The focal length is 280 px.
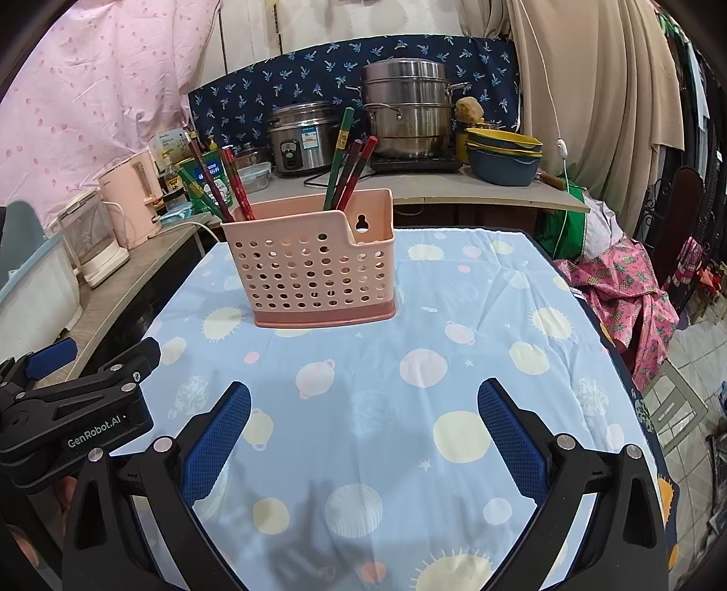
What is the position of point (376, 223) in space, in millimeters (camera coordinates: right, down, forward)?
(13, -97, 327)

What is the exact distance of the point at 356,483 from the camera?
0.20 m

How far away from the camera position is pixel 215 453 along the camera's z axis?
7.6 centimetres

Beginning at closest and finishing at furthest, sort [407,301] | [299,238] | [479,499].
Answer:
[479,499] → [299,238] → [407,301]

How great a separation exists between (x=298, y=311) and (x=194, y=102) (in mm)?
1298

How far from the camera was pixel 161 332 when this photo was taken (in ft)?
1.15

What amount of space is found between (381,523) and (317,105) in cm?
101.8

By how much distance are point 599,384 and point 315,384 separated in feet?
1.05

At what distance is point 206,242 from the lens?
72.0 centimetres

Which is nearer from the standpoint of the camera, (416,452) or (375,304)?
(416,452)

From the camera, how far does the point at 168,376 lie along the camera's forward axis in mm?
288

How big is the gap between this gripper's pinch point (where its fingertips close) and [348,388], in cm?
14.9

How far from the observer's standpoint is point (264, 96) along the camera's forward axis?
892mm

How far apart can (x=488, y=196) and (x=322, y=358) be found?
565mm

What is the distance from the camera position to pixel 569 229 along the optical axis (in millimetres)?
704

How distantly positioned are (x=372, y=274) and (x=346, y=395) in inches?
5.19

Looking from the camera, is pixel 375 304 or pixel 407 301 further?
pixel 407 301

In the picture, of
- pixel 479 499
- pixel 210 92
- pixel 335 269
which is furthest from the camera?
pixel 210 92

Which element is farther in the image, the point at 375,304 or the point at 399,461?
the point at 375,304

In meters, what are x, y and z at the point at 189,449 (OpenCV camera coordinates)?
(-0.053, 0.043, 0.065)

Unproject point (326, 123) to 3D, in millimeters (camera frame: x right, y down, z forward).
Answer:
(-129, -603, 788)

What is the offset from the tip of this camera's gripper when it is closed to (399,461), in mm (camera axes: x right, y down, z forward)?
(27, 94, 80)

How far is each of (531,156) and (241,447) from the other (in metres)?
0.86

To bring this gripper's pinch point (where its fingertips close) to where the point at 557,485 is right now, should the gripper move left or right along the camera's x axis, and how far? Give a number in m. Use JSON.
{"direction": "right", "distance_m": 0.048}

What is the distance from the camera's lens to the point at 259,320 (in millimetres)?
348

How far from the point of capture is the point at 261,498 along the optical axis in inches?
7.35

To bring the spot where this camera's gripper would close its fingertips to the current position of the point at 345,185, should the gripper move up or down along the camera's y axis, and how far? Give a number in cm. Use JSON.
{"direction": "up", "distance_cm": 14.6}
